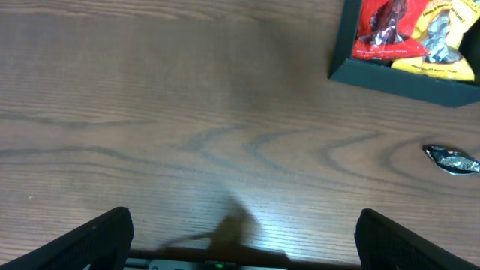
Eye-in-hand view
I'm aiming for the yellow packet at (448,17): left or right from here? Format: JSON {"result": "right"}
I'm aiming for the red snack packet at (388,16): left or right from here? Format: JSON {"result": "right"}
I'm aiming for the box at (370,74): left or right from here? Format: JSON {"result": "right"}
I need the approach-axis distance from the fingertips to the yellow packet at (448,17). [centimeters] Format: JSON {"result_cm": 31.6}
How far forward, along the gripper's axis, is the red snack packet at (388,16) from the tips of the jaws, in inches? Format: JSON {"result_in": 11.9}
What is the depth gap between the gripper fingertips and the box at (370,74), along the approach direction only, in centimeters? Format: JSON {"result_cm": 27.1}
